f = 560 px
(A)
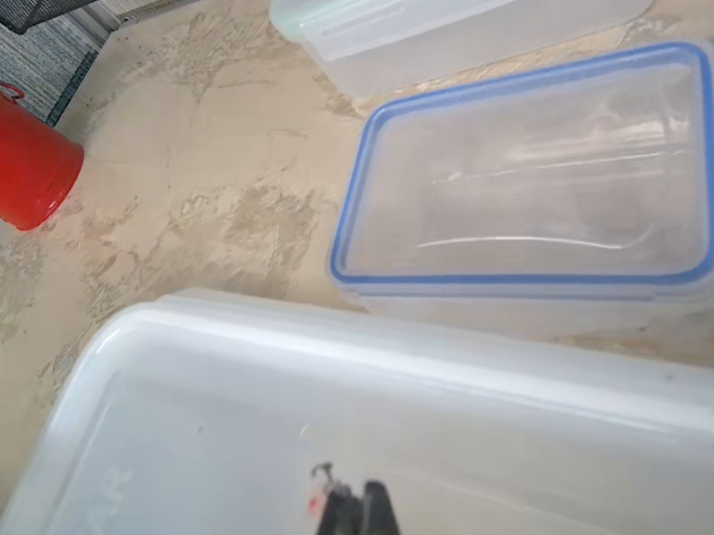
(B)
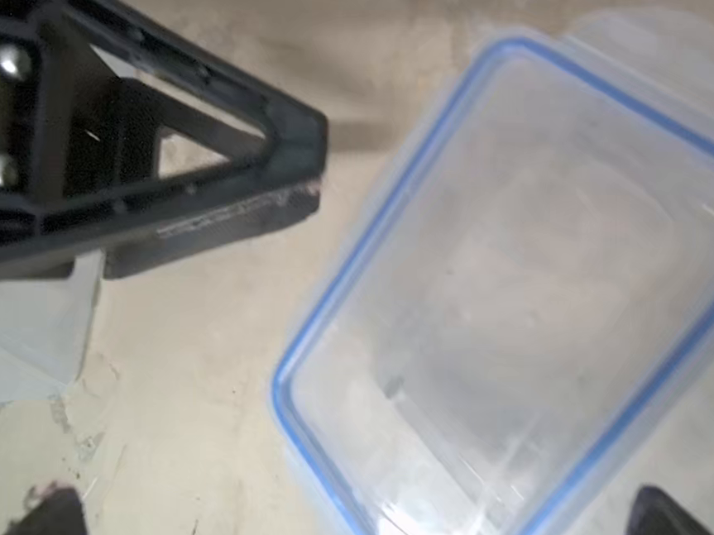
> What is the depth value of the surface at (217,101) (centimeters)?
14.1 cm
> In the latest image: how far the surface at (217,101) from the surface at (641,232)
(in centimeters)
13.6 cm
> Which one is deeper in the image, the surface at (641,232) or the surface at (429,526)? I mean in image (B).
The surface at (429,526)
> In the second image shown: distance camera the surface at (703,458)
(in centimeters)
16.8 cm
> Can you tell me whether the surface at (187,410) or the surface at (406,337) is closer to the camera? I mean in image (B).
The surface at (406,337)
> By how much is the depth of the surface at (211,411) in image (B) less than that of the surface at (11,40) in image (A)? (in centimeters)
34.3 cm
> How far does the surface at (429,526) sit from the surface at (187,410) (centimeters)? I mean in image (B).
13.9 cm
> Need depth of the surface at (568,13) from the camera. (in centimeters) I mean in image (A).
25.3 cm
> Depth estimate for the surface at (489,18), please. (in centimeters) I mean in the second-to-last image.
26.0 cm
